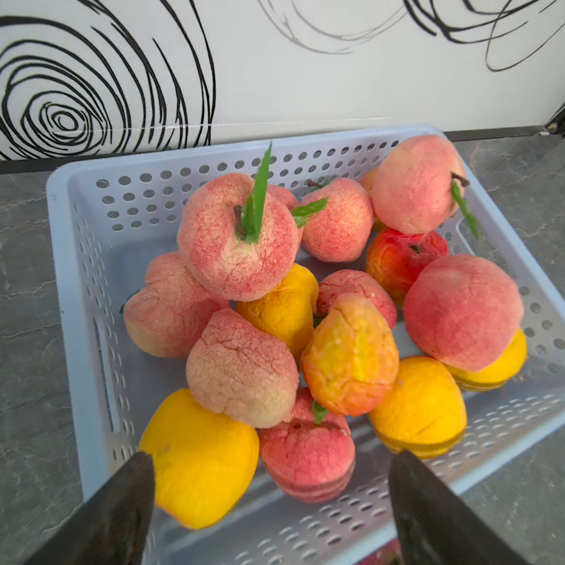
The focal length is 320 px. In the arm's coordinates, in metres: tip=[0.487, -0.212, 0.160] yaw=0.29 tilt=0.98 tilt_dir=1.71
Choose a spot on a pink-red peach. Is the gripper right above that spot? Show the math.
Pink-red peach: pixel (463, 301)
Going straight down, the gripper lands at: (234, 465)
Offset right in the image ≈ 0.135 m
Offset up in the image ≈ 0.085 m
Image right, in the arm's axes = (cos(yaw), sin(yaw)) = (cos(0.29), sin(0.29)) = (0.958, 0.286)
Image up, in the arm's axes = (-sin(yaw), cos(yaw)) = (-0.286, 0.958)
Move = offset right × image right + offset up × image up = 0.135 × (0.958, 0.286) + 0.085 × (-0.286, 0.958) = (0.105, 0.120) m
Target = tip + move = (0.487, -0.212) + (0.105, 0.120) = (0.592, -0.092) m
Distance to move = √(0.105² + 0.120²) = 0.159 m
Lined up (within 0.02 m)? 0.159 ≥ 0.02, so no
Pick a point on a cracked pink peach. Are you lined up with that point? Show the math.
Cracked pink peach: pixel (240, 363)
Going straight down, the gripper lands at: (234, 465)
Offset right in the image ≈ -0.003 m
Offset up in the image ≈ 0.044 m
Image right, in the arm's axes = (cos(yaw), sin(yaw)) = (cos(0.29), sin(0.29)) = (0.958, 0.286)
Image up, in the arm's axes = (-sin(yaw), cos(yaw)) = (-0.286, 0.958)
Move = offset right × image right + offset up × image up = -0.003 × (0.958, 0.286) + 0.044 × (-0.286, 0.958) = (-0.015, 0.041) m
Target = tip + move = (0.487, -0.212) + (-0.015, 0.041) = (0.472, -0.171) m
Distance to move = √((-0.015)² + 0.041²) = 0.044 m
Lined up (within 0.02 m)? 0.044 ≥ 0.02, so no
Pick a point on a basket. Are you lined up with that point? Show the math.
Basket: pixel (115, 198)
Going straight down, the gripper lands at: (234, 465)
Offset right in the image ≈ -0.099 m
Offset up in the image ≈ 0.166 m
Image right, in the arm's axes = (cos(yaw), sin(yaw)) = (cos(0.29), sin(0.29)) = (0.958, 0.286)
Image up, in the arm's axes = (-sin(yaw), cos(yaw)) = (-0.286, 0.958)
Move = offset right × image right + offset up × image up = -0.099 × (0.958, 0.286) + 0.166 × (-0.286, 0.958) = (-0.142, 0.131) m
Target = tip + move = (0.487, -0.212) + (-0.142, 0.131) = (0.345, -0.081) m
Distance to move = √((-0.142)² + 0.131²) = 0.193 m
Lined up (within 0.02 m)? 0.193 ≥ 0.02, so no
